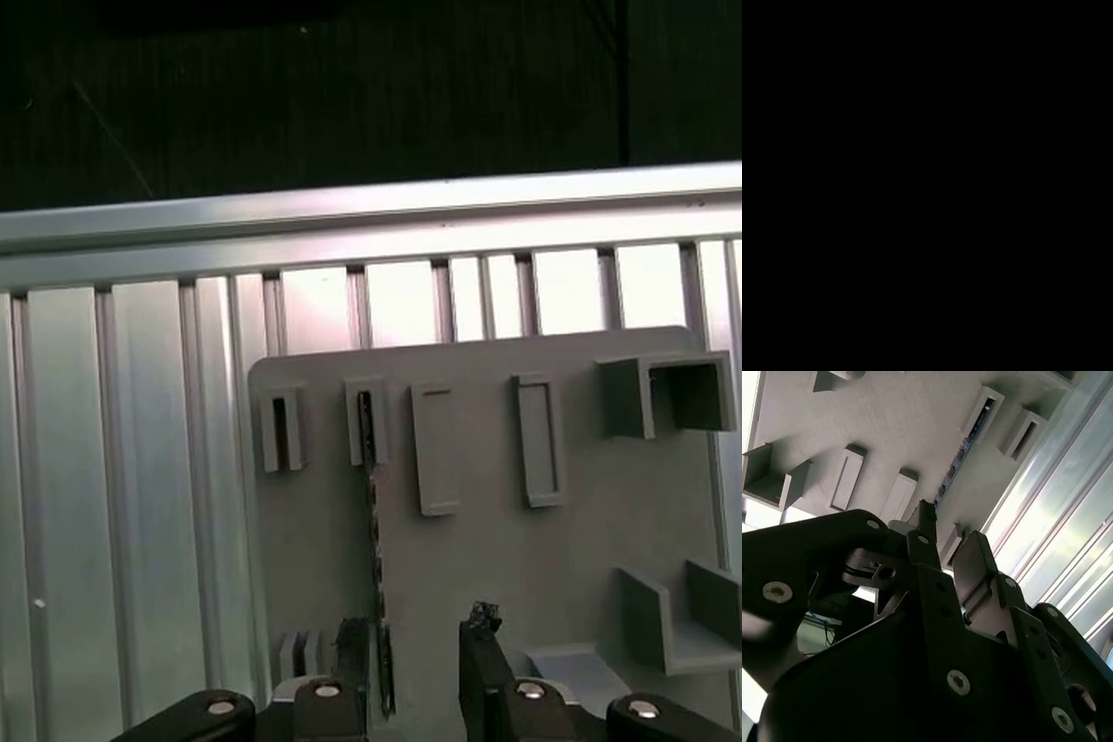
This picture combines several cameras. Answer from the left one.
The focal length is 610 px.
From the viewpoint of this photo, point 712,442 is 288 mm away.
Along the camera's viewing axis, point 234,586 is 281 mm out.
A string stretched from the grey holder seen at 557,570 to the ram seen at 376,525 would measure 86 mm.
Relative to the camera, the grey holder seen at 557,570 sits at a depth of 278 mm.
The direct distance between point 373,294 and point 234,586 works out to 150 mm.
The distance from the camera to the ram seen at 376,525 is 269 mm.
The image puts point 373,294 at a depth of 288 mm.
